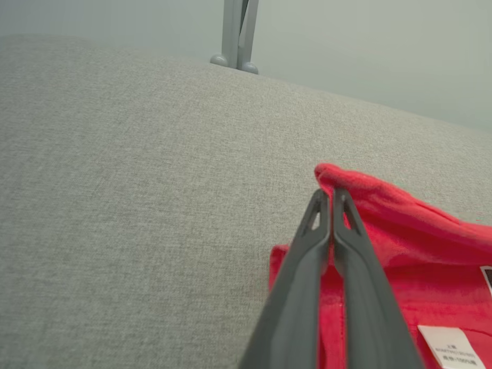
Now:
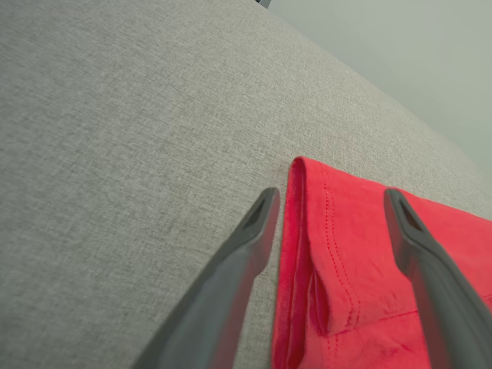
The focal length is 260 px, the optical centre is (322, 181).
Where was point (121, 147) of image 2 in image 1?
[186, 346]
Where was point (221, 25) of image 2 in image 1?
[224, 134]
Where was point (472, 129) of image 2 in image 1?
[489, 98]
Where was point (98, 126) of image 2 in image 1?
[158, 332]
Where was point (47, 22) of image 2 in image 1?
[70, 229]
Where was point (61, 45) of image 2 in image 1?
[93, 251]
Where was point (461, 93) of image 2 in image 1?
[467, 67]
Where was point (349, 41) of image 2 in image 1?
[337, 58]
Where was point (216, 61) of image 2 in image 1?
[234, 184]
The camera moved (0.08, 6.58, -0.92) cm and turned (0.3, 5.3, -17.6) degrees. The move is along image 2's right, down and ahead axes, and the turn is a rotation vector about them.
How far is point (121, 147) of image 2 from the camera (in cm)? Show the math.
In image 1: (186, 346)
Lens distortion: too large to triangulate
Depth by eye ≈ 11.3 cm
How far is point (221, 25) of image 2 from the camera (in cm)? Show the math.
In image 1: (224, 134)
Lens distortion: small
Corrected for the turn = (224, 134) rotated by (-0.3, -5.3, 17.6) degrees = (216, 101)
Parallax in y = 101 − 25 = 76 px
Pixels from centre = 101 − 181 = -80 px
Depth = (focal length × move down − pixels from centre × move ahead) ÷ parallax = (260 × 6.58 − (-80) × (-0.92)) ÷ 76 = (1710.8 − 73.6) ÷ 76 = 1637.2 ÷ 76 = 21.5 cm
